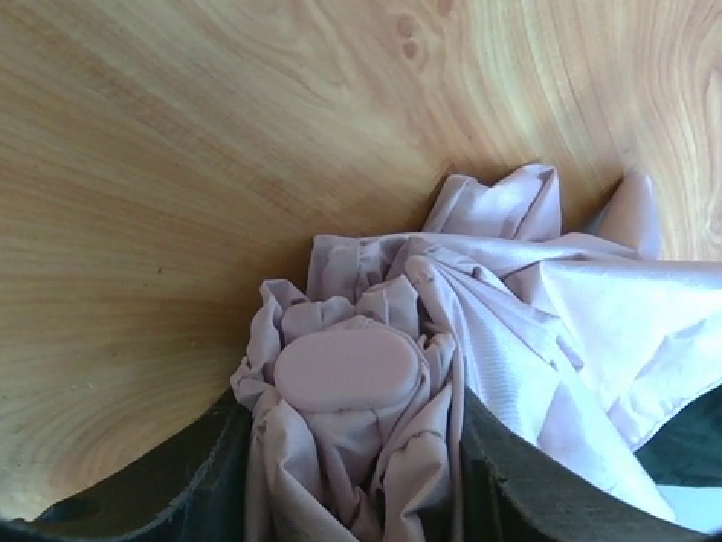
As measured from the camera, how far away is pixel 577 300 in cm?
16.1

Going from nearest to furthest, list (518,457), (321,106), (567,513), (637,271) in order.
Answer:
(567,513) < (518,457) < (321,106) < (637,271)

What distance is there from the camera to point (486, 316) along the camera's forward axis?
13.4 cm

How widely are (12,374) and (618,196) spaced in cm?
20.0

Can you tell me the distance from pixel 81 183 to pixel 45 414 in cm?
4.5

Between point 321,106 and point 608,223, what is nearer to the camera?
point 321,106

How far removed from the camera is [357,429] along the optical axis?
0.350ft

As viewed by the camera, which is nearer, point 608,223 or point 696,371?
point 696,371

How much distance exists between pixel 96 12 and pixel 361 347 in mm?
63

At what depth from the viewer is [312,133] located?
0.12 m

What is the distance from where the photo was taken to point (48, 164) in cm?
9.3

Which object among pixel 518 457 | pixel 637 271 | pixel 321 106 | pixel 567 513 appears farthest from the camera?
pixel 637 271

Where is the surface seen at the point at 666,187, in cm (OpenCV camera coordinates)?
(12.6, -3.5, 27.4)

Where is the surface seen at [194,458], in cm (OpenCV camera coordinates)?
(-2.3, 2.6, 8.9)

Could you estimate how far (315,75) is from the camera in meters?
0.12

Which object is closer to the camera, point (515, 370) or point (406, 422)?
point (406, 422)

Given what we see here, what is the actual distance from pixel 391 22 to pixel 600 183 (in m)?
0.13

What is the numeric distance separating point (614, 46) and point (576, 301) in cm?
7.4

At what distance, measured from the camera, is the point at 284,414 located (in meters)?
0.10

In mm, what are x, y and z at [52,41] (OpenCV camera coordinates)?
(-40, -29, 85)

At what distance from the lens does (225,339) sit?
0.14 metres

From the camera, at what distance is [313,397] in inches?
4.21

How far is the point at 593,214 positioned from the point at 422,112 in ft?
0.39
